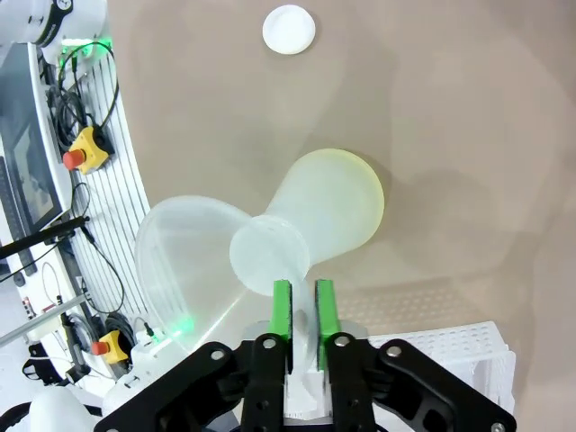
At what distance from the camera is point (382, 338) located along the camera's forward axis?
34.0 centimetres

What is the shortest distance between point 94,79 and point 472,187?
2.477 feet

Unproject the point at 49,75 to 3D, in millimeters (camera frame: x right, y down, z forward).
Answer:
(-641, -387, 630)

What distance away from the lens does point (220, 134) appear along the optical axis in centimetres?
35.8

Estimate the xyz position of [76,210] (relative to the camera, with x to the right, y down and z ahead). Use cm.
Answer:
(-54.3, -2.7, 70.5)

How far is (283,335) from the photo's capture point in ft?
0.347

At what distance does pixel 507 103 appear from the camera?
0.242m

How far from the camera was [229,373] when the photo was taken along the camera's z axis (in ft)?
0.307

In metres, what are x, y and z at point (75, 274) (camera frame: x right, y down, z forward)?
(-0.619, 0.152, 0.785)

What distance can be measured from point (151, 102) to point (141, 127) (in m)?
0.039

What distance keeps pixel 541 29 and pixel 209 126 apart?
1.238 ft

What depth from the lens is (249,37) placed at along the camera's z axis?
12.34 inches

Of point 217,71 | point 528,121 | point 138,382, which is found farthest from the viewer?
point 138,382

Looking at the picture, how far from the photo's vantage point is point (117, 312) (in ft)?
2.493

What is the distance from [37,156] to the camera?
2.155 feet

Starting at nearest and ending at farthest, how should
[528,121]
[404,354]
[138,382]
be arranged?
1. [404,354]
2. [528,121]
3. [138,382]

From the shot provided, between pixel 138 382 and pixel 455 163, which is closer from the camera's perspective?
pixel 455 163

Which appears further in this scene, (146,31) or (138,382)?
(138,382)

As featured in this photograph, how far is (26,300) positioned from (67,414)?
3.032ft

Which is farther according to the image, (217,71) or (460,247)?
(217,71)

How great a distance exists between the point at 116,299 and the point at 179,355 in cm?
26.9

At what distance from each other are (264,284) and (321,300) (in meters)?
0.055

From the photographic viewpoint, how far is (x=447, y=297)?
313mm
